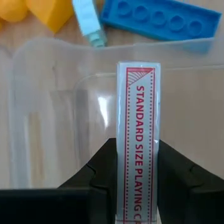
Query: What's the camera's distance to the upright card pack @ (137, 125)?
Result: It's about 9 centimeters away.
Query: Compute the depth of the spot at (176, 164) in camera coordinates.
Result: 7 centimeters or so.
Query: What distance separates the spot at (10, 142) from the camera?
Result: 21 centimeters or so.
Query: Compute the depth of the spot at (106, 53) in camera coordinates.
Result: Estimated at 19 centimeters.
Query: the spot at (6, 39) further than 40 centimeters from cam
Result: No.
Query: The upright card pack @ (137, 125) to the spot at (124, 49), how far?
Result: About 12 centimeters, straight-line.
